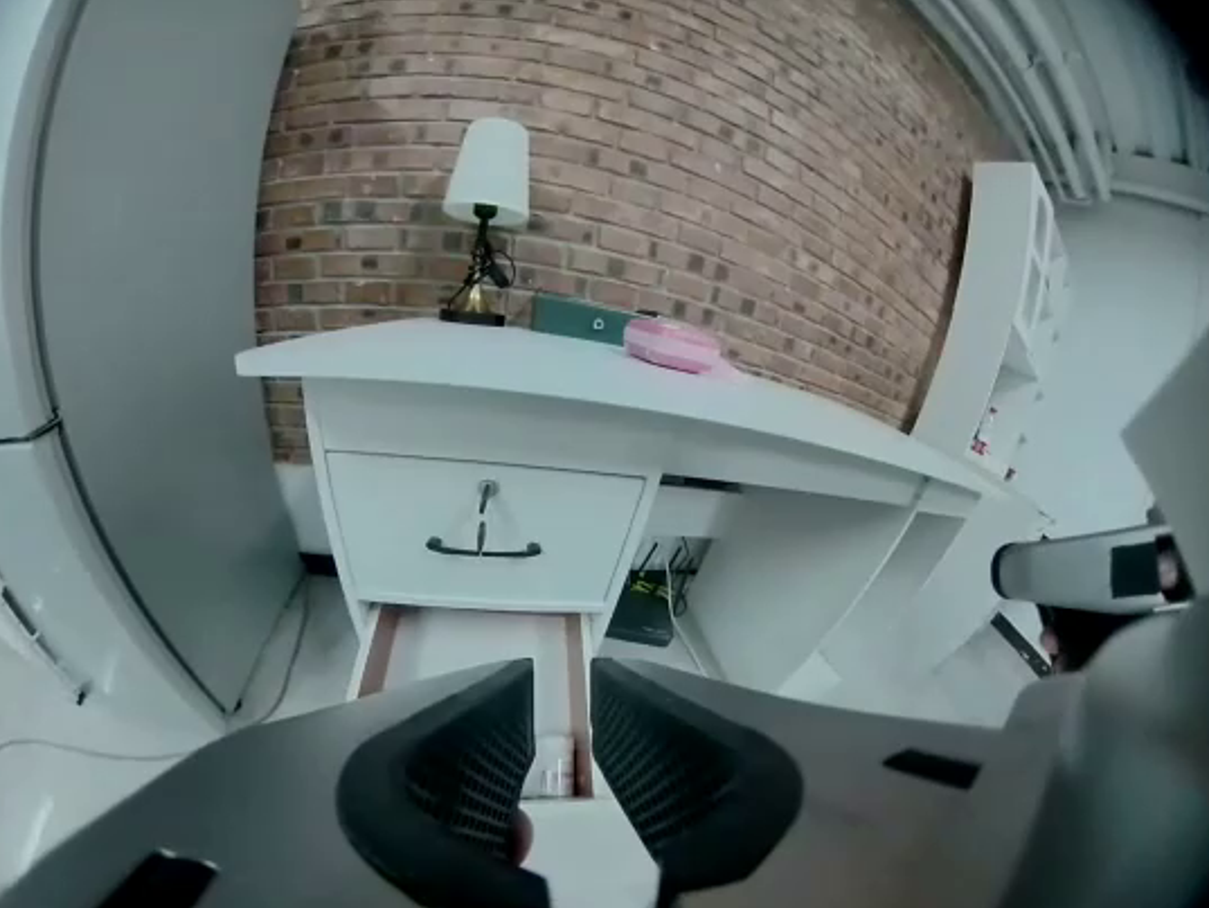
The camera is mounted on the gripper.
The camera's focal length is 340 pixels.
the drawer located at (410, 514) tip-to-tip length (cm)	32
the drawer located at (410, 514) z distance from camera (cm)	33
